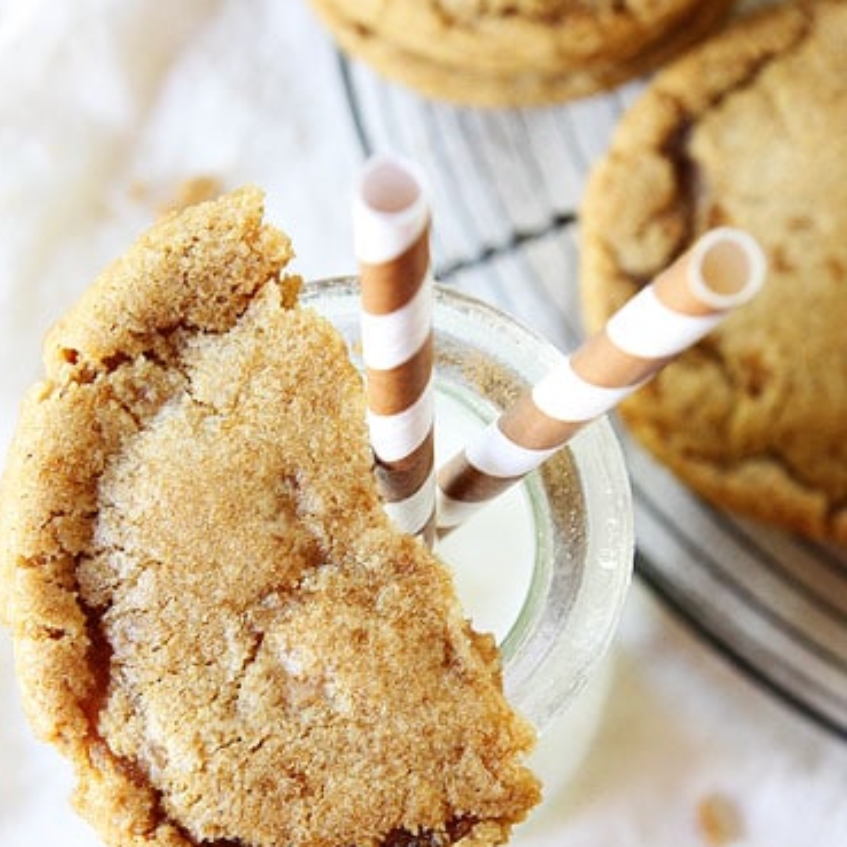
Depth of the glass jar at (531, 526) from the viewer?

38.4 cm

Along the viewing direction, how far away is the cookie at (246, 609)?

33.5 cm

